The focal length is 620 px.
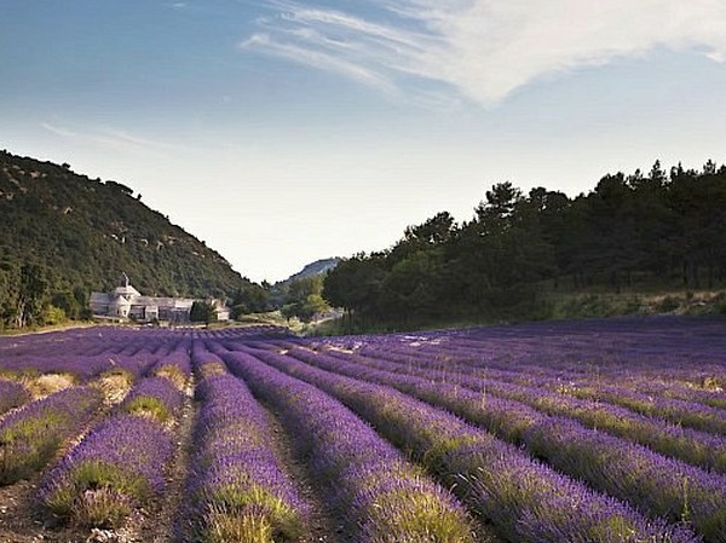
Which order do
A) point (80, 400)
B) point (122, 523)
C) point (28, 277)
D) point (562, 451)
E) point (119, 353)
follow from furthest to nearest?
1. point (28, 277)
2. point (119, 353)
3. point (80, 400)
4. point (562, 451)
5. point (122, 523)

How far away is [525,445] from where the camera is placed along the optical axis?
303 inches

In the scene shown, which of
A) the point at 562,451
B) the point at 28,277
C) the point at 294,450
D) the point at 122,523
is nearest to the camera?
the point at 122,523

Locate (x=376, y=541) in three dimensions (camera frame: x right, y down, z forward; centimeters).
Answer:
(9, 178, 411)

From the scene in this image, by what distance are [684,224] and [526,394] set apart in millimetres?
35210

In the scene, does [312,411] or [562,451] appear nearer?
[562,451]

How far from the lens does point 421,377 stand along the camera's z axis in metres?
15.0

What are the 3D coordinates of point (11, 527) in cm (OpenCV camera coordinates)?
(-302, 220, 540)

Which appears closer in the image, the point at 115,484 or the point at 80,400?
the point at 115,484

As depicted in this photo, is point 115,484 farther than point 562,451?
No

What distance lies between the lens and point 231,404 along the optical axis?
35.8 feet

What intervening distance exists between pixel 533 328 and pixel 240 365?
19.6 m

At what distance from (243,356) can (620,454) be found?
73.6 feet

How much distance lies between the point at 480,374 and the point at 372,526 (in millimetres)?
11843

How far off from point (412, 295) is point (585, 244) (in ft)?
48.6

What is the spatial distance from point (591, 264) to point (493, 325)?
10.8m

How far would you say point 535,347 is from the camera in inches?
912

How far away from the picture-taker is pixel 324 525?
5.73m

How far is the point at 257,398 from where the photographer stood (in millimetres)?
14927

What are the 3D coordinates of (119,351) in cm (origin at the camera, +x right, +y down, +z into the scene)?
(-1259, 413, 3246)

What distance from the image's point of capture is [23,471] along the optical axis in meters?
7.17

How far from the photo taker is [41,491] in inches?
226

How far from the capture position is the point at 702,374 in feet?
44.6
